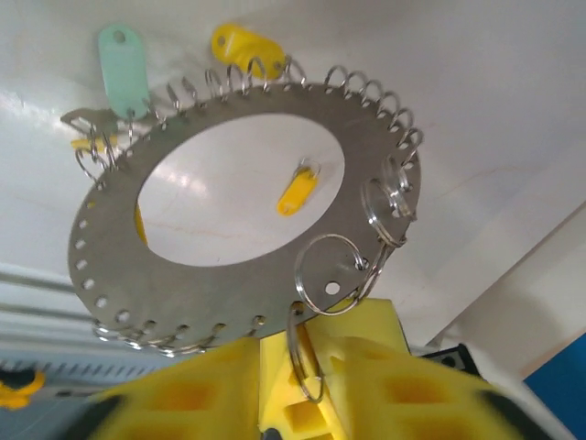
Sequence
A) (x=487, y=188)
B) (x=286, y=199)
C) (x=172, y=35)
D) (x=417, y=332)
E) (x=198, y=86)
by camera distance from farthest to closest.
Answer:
1. (x=417, y=332)
2. (x=487, y=188)
3. (x=286, y=199)
4. (x=198, y=86)
5. (x=172, y=35)

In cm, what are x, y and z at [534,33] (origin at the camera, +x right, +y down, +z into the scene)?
(21.2, -16.3, 31.3)

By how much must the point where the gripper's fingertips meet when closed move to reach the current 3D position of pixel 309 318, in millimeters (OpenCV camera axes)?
(3, -7, 8)

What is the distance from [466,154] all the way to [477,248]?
199mm

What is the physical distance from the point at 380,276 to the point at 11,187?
1.251 ft

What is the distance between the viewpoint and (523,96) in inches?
14.13

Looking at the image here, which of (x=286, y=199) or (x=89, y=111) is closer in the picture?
(x=89, y=111)

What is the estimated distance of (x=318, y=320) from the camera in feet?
0.339

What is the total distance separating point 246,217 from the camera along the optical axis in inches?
12.15

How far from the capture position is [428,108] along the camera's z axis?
31.7cm

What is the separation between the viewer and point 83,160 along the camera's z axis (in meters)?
0.226

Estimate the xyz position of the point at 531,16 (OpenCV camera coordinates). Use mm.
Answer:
(201, -172, 301)

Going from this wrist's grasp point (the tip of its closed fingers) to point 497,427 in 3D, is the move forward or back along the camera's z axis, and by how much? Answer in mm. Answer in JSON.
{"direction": "back", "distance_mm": 39}

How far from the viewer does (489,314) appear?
68.3cm

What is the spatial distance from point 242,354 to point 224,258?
0.832 feet

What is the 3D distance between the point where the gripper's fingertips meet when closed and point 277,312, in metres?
0.017

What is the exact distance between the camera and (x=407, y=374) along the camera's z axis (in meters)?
0.071

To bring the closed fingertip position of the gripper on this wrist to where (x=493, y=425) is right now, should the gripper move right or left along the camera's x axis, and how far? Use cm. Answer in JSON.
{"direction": "right", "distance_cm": 2.9}

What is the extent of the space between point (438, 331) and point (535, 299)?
0.590 feet

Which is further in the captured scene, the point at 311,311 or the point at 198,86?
the point at 198,86

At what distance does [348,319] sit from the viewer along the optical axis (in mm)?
108

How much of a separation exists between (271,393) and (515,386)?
2.268 ft

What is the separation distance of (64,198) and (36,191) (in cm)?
1.6

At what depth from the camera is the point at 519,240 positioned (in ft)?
1.853

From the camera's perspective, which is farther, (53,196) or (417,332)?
(417,332)

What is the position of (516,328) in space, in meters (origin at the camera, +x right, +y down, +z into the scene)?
(0.403, 0.197, 0.644)

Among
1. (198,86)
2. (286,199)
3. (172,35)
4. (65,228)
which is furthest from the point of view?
(286,199)
